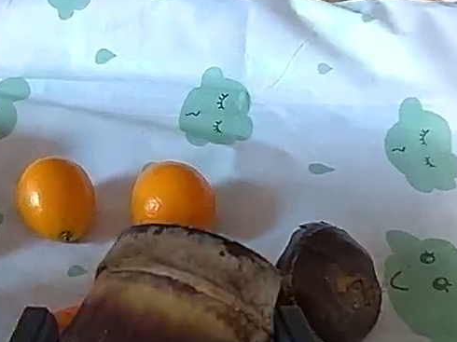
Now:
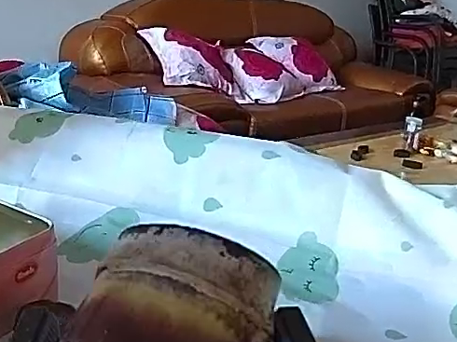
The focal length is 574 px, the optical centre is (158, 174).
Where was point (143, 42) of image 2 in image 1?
out of view
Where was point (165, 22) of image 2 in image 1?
out of view
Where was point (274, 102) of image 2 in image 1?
out of view
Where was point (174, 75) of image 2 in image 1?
out of view
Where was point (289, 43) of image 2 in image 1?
out of view
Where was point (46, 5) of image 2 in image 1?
out of view
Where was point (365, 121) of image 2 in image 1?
out of view
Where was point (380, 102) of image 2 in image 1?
out of view
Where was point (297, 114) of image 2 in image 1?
out of view
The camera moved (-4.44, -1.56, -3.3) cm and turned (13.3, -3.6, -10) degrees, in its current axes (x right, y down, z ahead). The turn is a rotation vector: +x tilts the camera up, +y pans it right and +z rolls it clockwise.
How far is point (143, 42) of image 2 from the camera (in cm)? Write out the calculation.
Same point in image 1: out of view, so can't triangulate
Estimated depth ≈ 268.9 cm
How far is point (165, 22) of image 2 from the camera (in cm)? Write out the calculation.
Same point in image 1: out of view, so can't triangulate
Estimated depth ≈ 285.3 cm
